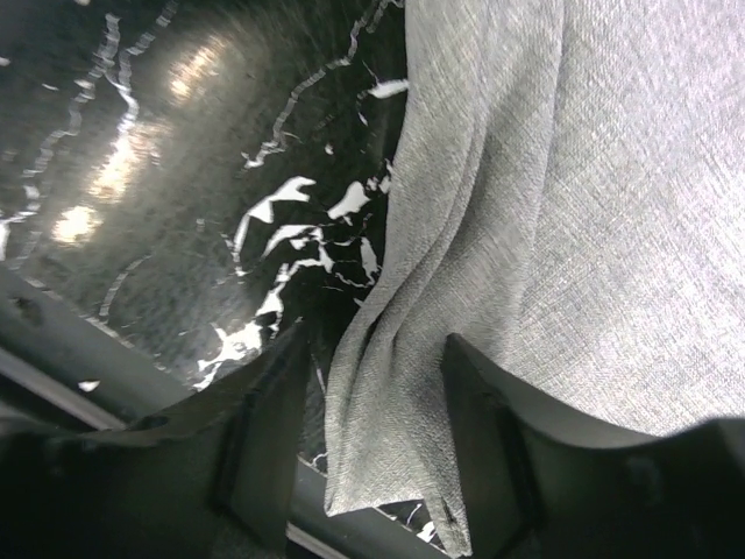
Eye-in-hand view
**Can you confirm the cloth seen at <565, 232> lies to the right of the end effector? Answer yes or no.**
yes

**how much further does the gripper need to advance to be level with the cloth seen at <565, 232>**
3.0cm

